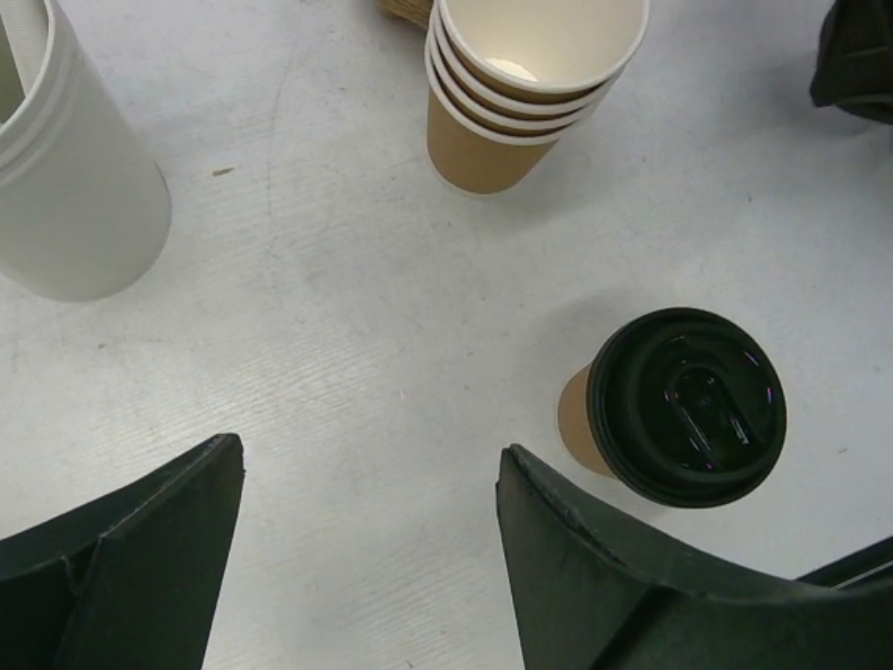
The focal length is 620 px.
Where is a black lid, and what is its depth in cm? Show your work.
Location: (685, 399)
Endpoints: (686, 309), (686, 506)
Span in the image = 506 - 309 = 197 px
Physical span ≈ 8.7 cm
Distance = focal length · physical span / span in the image = 620 · 8.7 / 197 = 27.4 cm
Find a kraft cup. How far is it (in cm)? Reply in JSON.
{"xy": [536, 50], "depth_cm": 31.4}
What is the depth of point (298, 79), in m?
0.377
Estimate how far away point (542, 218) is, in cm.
37.4
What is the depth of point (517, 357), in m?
0.361
